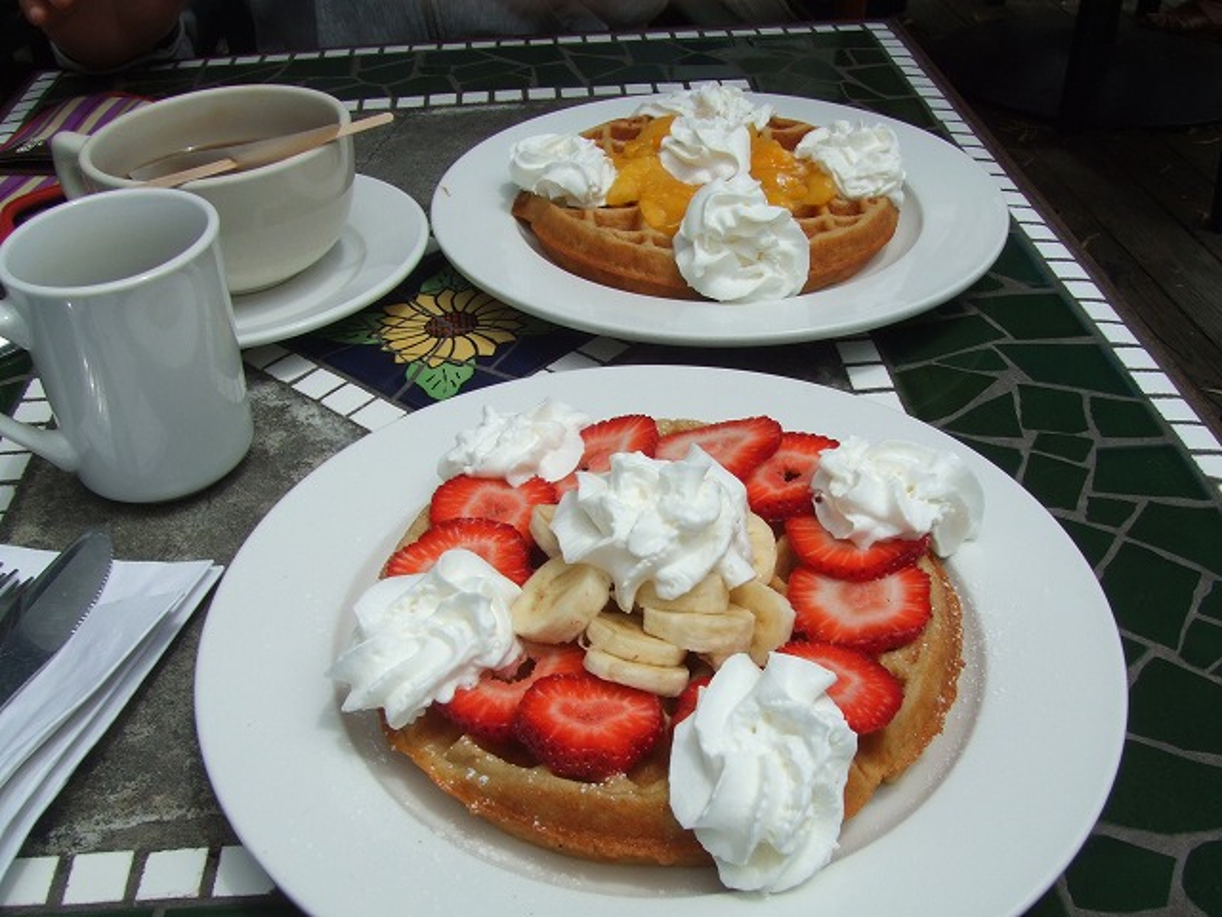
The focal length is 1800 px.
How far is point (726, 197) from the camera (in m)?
0.742
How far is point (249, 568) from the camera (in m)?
0.596
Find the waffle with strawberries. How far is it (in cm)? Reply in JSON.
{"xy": [674, 650], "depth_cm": 55.4}
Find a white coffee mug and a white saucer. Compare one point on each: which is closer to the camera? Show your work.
White coffee mug: at (243, 201), depth ≈ 71.1 cm
White saucer: at (340, 268), depth ≈ 78.4 cm
Depths: 71.1 < 78.4
Answer: white coffee mug
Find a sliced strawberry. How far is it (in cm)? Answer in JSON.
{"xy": [589, 725], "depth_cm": 54.2}
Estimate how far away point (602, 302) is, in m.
0.740
